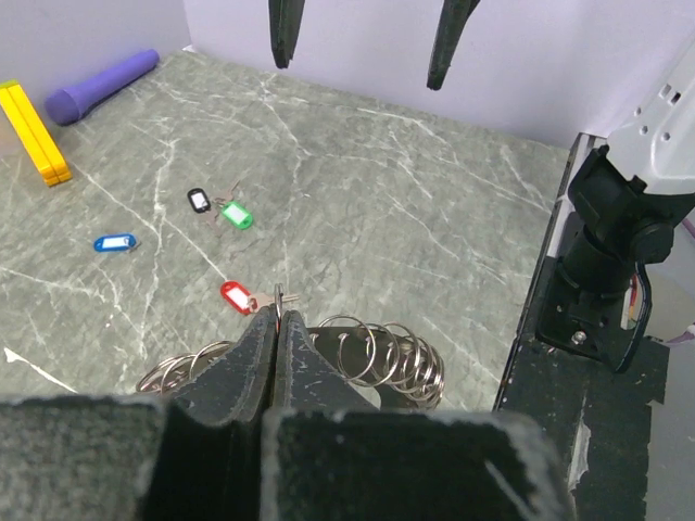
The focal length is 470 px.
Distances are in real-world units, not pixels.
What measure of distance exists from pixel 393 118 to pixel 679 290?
0.424 metres

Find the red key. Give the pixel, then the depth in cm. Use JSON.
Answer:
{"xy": [237, 295], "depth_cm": 48.2}

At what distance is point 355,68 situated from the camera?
778 mm

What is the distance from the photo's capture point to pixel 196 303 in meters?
0.476

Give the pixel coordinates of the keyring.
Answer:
(386, 358)

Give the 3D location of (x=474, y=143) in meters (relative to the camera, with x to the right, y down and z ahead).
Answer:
(0.179, -0.168, 0.693)

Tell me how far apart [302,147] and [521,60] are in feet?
1.073

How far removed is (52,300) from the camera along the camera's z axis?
18.31 inches

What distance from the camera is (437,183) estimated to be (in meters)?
0.625

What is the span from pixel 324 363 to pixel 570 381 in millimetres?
408

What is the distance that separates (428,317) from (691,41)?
0.294 m

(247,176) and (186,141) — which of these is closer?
(247,176)

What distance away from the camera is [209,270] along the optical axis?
0.505 m

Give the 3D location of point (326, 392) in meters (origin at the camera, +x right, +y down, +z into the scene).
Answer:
(-0.004, 0.023, 0.083)

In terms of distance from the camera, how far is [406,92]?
0.770 metres

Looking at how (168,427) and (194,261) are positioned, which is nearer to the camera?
(168,427)

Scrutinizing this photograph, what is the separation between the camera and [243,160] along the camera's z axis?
2.106ft

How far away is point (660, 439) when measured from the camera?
410mm

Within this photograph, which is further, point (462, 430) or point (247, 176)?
point (247, 176)
